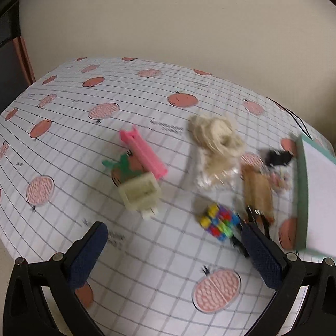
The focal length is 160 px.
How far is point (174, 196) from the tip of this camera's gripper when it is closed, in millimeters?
96

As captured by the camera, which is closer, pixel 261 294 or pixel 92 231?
pixel 92 231

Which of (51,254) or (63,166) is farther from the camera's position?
(63,166)

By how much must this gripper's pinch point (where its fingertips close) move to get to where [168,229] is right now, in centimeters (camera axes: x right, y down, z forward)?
(-0.4, 3.9, 7.0)

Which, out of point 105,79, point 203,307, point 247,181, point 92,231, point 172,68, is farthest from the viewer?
point 172,68

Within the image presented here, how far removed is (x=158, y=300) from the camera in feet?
0.48

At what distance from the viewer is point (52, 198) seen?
0.21 metres

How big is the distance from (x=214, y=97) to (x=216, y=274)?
1.272 feet

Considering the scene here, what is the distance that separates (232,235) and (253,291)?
0.10 meters

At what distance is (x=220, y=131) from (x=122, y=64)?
0.46 metres

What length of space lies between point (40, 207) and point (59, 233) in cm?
6.4

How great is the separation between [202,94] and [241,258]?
14.57 inches

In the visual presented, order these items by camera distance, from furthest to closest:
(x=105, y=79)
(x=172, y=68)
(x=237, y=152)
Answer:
1. (x=172, y=68)
2. (x=105, y=79)
3. (x=237, y=152)

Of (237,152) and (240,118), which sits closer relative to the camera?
(237,152)

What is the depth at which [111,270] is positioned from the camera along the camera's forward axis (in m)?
0.16

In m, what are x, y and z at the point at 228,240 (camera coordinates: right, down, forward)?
(0.084, 0.099, 0.192)

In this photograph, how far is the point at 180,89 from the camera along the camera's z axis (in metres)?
0.38

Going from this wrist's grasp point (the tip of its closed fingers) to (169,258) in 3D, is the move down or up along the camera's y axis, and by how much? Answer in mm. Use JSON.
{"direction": "down", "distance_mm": 71}

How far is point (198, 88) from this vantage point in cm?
38.7

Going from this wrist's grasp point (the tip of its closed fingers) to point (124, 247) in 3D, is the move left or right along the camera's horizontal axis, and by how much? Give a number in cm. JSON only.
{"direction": "left", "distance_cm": 6.1}

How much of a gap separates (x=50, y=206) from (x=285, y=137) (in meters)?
0.52

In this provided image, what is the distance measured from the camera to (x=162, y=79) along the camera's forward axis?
40.4 cm

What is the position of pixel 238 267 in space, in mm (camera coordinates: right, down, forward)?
(96, 136, 171)

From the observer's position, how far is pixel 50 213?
0.19 m

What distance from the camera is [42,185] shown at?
0.713ft

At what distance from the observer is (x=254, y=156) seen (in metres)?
0.28

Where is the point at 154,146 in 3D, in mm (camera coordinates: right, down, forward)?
(-24, -35, 269)
